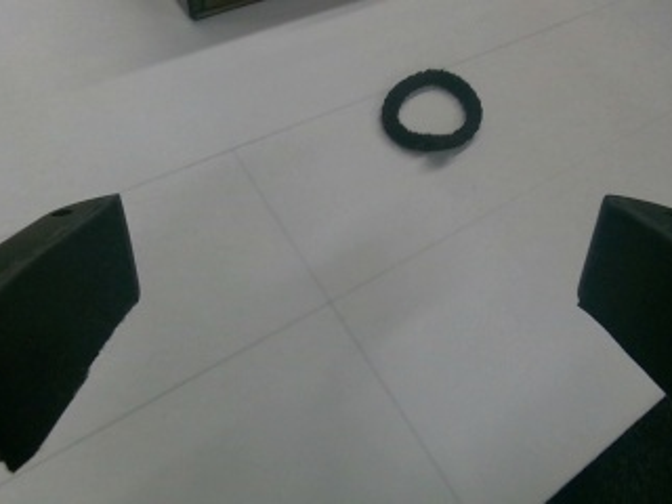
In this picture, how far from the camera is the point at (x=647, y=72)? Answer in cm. 30.2
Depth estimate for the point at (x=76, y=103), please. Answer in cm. 22.6
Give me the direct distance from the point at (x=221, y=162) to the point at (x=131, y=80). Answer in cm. 7.2
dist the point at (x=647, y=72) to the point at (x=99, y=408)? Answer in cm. 36.6
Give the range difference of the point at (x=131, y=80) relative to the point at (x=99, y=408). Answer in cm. 7.5
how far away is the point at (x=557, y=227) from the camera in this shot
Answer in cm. 23.2
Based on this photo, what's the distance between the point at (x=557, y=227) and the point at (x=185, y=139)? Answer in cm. 19.2
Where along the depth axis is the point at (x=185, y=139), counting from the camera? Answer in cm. 22.4
